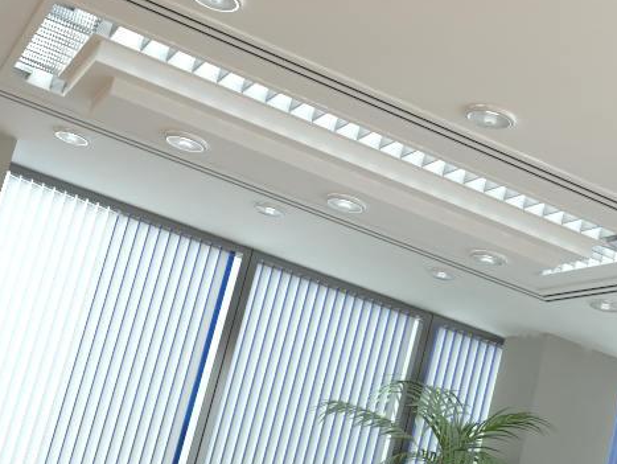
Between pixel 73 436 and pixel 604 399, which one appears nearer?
pixel 73 436

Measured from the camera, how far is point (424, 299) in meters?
8.99

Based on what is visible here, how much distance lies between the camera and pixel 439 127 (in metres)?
5.49

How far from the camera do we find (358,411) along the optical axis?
9.09m

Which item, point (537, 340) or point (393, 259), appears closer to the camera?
point (393, 259)

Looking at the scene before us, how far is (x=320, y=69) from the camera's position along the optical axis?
5190 mm

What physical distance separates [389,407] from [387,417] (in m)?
0.07

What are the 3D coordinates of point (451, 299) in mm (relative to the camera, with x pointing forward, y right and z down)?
(8763, 1078, 511)

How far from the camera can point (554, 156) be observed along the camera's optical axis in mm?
5494

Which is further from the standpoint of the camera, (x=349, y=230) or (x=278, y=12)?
(x=349, y=230)

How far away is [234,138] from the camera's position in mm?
5911

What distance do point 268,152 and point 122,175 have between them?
81.1 inches

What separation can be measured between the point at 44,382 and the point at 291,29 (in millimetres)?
4201

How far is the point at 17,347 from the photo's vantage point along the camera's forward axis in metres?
8.16

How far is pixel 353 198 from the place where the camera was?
20.6ft

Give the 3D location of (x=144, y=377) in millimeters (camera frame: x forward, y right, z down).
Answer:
(8445, -1192, 1060)

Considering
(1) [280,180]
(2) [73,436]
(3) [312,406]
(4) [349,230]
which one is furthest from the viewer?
(3) [312,406]

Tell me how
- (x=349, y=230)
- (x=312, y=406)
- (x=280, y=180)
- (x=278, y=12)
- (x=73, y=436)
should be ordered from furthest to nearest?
(x=312, y=406) → (x=73, y=436) → (x=349, y=230) → (x=280, y=180) → (x=278, y=12)

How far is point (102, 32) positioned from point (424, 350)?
4.62 meters

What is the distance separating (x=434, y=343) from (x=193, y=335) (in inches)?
81.8

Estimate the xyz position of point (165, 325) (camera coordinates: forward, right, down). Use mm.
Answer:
(8619, -1056, 698)

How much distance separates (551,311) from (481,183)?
238 cm

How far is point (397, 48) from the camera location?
15.8ft
